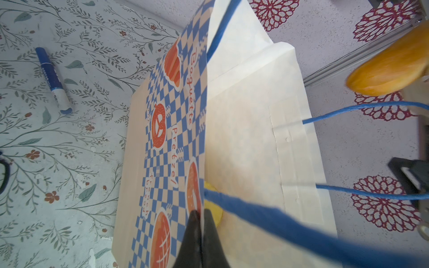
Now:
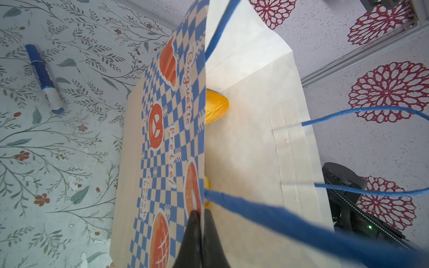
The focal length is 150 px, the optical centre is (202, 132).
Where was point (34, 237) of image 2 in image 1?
[44, 233]
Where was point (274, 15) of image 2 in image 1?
[277, 13]
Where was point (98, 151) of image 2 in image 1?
[105, 150]
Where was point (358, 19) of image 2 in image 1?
[364, 16]
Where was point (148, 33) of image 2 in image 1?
[152, 34]
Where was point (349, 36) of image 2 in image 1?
[355, 33]
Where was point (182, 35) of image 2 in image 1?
[187, 36]
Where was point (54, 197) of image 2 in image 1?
[63, 194]
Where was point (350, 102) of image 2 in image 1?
[356, 100]
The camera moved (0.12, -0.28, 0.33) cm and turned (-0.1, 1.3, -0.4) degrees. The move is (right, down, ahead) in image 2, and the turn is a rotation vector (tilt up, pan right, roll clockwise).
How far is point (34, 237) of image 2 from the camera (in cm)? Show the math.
In image 1: (44, 233)
Lens distortion: small, but non-square pixels can throw off triangulation
Depth ≈ 23.4 cm
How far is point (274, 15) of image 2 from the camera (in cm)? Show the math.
In image 1: (277, 13)
Lens distortion: small, but non-square pixels can throw off triangulation
Depth ≈ 48.6 cm
